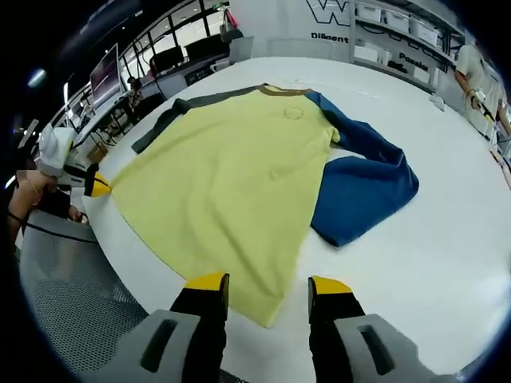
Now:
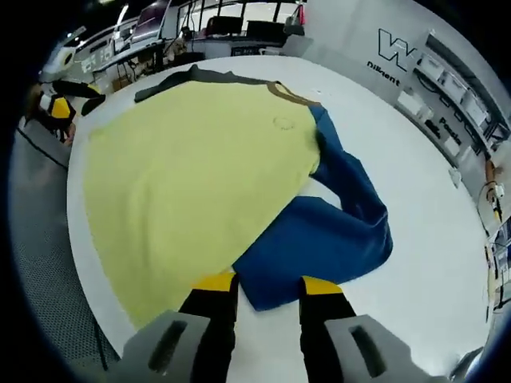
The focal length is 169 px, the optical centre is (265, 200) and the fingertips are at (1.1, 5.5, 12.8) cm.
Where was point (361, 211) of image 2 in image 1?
[383, 157]
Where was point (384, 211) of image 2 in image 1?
[401, 153]
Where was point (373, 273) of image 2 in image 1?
[411, 203]
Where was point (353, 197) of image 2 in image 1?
[373, 149]
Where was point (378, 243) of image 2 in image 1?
[406, 179]
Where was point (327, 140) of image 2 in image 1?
[337, 115]
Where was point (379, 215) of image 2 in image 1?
[398, 156]
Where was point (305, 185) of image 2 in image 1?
[330, 154]
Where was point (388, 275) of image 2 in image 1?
[423, 202]
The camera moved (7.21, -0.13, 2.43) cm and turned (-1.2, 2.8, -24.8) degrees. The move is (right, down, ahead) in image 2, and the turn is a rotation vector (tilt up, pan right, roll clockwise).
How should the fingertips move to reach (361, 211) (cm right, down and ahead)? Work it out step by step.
Match in image 1: (383, 157)
Lens distortion: too large to triangulate
Depth ~ 15.4 cm
Right of the camera ~ 9.9 cm
Down from the camera ~ 1.2 cm
From the fingertips = (right, down, depth) - fingertips = (9.9, 1.2, 15.4) - (1.1, 5.5, 12.8) = (8.8, -4.3, 2.6) cm
Is that point where the fingertips would close? no
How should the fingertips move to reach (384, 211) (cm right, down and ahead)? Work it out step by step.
Match in image 1: (401, 153)
Lens distortion: too large to triangulate
Depth ~ 14.0 cm
Right of the camera ~ 12.1 cm
Down from the camera ~ 1.2 cm
From the fingertips = (right, down, depth) - fingertips = (12.1, 1.2, 14.0) - (1.1, 5.5, 12.8) = (11.0, -4.3, 1.2) cm
Is that point where the fingertips would close? no
